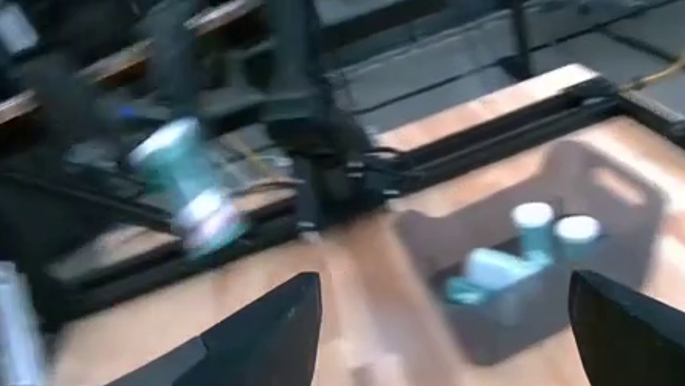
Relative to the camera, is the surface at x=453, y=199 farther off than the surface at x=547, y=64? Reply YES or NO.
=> NO
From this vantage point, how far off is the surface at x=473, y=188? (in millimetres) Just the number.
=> 573
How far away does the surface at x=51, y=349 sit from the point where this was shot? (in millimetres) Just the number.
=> 592
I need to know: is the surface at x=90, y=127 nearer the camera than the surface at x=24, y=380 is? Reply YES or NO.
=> YES
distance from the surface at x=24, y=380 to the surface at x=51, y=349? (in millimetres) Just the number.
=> 50
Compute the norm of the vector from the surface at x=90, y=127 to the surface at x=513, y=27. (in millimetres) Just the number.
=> 2657
